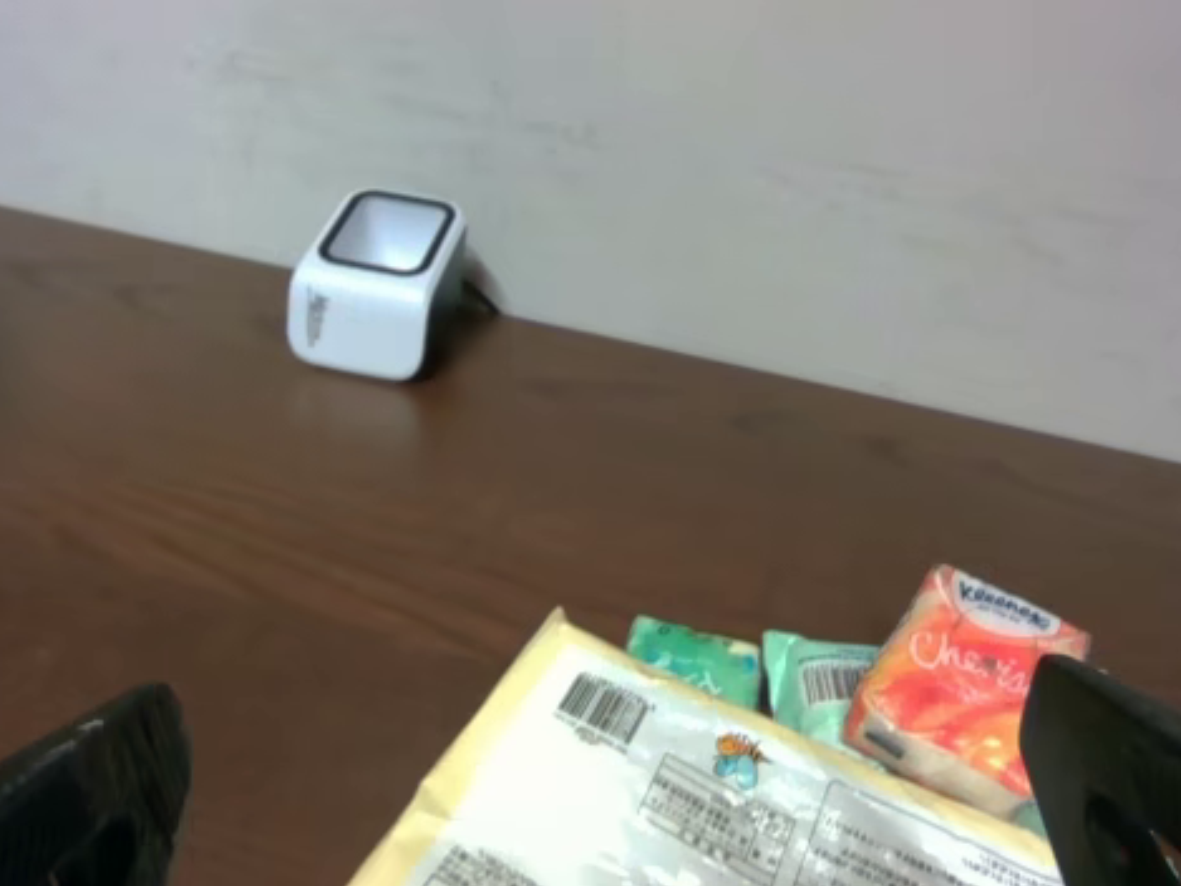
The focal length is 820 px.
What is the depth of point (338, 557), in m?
0.368
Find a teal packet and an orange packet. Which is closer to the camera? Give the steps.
Teal packet: at (706, 658), depth ≈ 30.0 cm
Orange packet: at (935, 713), depth ≈ 24.2 cm
Comparison: 24.2 < 30.0
Closer to the camera: orange packet
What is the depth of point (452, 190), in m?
0.598
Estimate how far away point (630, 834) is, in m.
0.226
